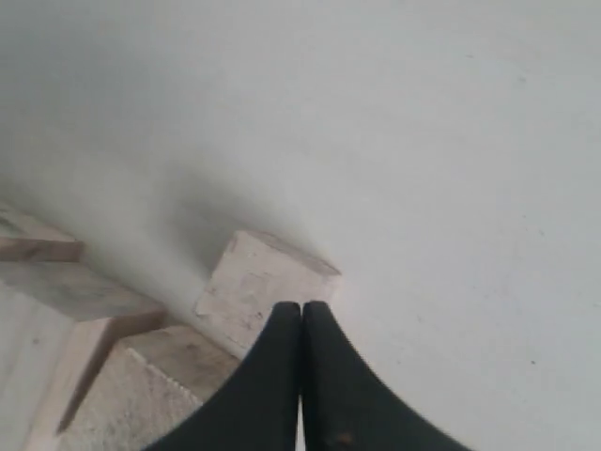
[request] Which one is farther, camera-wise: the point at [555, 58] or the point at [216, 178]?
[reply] Probably the point at [216, 178].
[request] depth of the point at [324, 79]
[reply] Maybe 0.220 m.
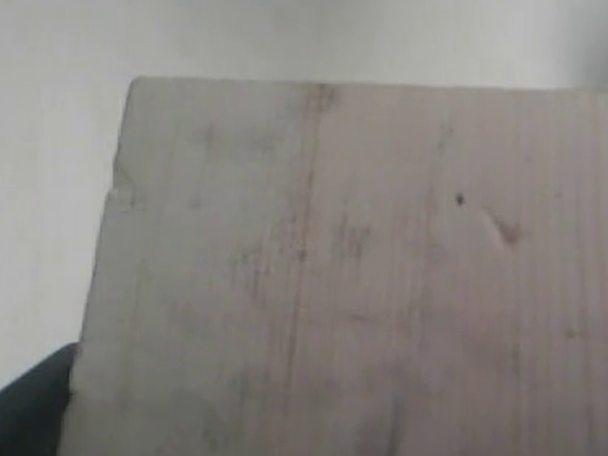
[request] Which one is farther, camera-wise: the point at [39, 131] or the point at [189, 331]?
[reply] Probably the point at [39, 131].
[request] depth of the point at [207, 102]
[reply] Maybe 0.113 m.
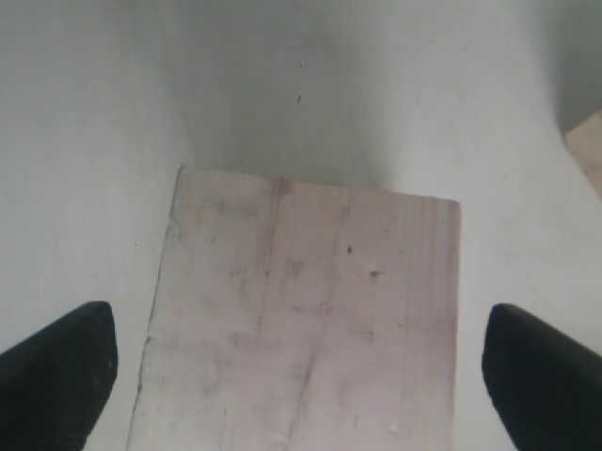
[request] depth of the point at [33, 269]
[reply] Maybe 0.212 m.
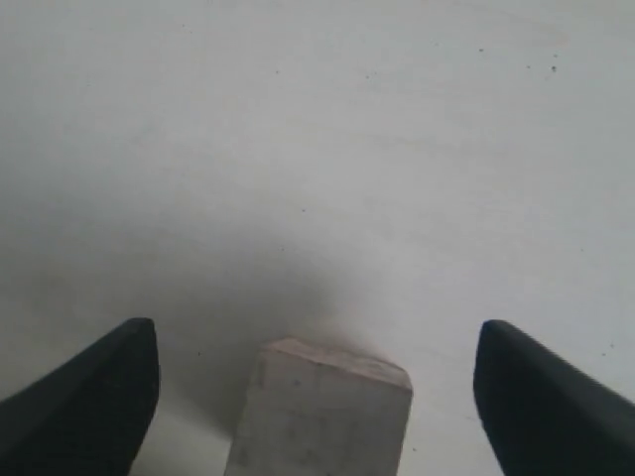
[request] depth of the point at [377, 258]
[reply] Maybe 0.168 m.
